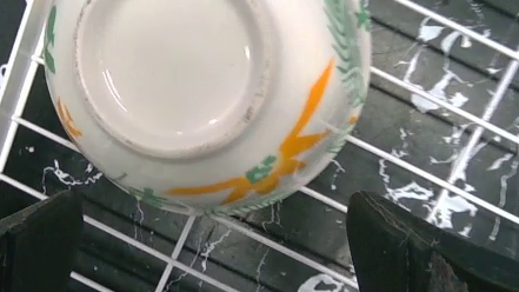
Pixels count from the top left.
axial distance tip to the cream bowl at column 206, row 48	1.6 centimeters
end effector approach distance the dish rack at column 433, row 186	4.2 centimeters
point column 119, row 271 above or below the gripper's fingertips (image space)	Below
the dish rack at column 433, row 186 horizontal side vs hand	Right
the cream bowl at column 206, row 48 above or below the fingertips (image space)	Above
